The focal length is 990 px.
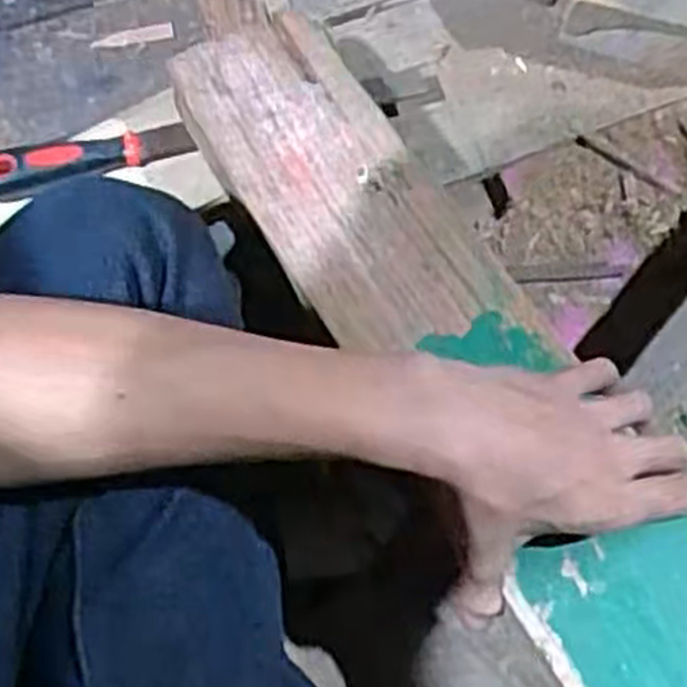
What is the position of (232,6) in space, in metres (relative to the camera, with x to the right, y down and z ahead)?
(-0.089, -0.270, 0.769)

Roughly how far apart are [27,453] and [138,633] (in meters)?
0.12

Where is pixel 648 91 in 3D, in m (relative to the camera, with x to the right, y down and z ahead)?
(0.220, -0.182, 0.708)

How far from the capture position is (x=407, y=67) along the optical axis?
710 millimetres

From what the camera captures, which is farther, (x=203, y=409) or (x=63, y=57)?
(x=63, y=57)

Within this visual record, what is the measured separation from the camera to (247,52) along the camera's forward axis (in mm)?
605

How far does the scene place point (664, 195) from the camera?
2.243ft

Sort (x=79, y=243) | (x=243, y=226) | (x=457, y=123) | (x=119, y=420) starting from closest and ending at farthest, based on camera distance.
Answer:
(x=119, y=420)
(x=79, y=243)
(x=243, y=226)
(x=457, y=123)

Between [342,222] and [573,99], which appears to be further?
[573,99]

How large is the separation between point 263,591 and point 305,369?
165 millimetres

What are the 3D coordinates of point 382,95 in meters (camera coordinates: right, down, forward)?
(0.027, -0.168, 0.659)

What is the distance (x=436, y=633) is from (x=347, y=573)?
0.06m

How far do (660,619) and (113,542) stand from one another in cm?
24.5

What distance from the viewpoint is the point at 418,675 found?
23.76 inches

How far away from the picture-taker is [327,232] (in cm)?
54.8

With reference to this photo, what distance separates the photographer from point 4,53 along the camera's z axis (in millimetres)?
744

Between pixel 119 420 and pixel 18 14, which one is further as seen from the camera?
pixel 18 14

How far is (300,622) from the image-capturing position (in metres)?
0.62

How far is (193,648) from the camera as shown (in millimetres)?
474

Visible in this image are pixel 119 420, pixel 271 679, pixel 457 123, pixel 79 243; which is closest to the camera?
pixel 119 420

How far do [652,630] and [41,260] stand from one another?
317mm

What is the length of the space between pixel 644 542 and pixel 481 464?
11.3 centimetres

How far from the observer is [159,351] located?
398mm
